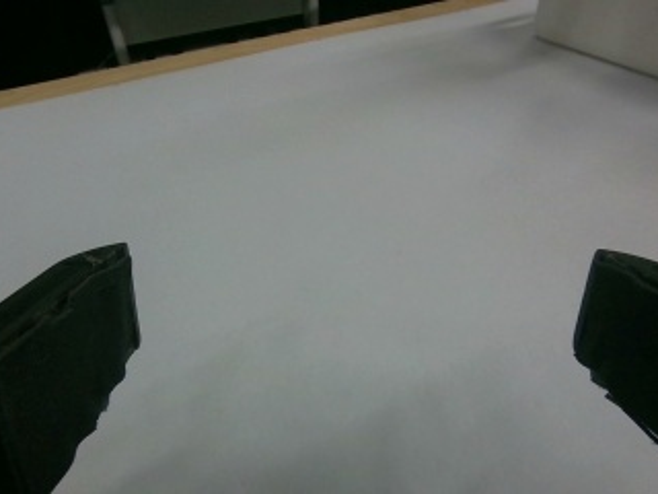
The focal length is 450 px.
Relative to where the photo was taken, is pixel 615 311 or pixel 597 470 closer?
pixel 615 311

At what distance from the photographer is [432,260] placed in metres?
0.21

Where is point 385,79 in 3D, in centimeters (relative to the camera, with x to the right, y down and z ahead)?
(4.6, -13.8, 36.8)

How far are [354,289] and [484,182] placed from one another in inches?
4.57

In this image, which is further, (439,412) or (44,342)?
(439,412)

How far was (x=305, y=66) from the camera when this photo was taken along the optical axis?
0.39 meters

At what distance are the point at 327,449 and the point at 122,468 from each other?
66 millimetres

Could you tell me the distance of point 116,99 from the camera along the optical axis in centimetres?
33.8

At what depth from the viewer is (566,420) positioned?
15.7cm

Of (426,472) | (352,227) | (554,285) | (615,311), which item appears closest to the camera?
(615,311)

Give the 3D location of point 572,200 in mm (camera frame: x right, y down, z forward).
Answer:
(135, -26, 251)

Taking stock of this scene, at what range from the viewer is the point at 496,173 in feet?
0.88

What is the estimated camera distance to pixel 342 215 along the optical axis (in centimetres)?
23.8

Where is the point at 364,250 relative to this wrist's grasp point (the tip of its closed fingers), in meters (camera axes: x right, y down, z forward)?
(0.011, -0.005, 0.106)

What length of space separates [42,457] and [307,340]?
0.398 feet

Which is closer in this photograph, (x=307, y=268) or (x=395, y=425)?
(x=395, y=425)

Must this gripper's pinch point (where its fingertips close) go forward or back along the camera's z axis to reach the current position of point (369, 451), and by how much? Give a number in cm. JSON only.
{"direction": "forward", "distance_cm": 3.4}

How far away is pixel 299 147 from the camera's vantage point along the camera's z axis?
11.35 inches

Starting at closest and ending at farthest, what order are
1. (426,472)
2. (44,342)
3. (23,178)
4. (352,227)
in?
(44,342) < (426,472) < (352,227) < (23,178)

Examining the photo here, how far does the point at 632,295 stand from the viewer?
78 mm

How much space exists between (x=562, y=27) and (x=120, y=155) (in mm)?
400

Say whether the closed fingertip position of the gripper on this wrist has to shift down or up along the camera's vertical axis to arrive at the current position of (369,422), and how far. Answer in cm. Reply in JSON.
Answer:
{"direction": "down", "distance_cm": 5.4}

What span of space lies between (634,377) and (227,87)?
34.2 centimetres

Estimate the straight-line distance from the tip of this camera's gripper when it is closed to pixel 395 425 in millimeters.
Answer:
70

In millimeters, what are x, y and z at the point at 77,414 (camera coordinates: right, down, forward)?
(-40, 27, 69)

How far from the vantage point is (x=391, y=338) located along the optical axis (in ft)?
0.59

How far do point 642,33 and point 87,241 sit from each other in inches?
17.16
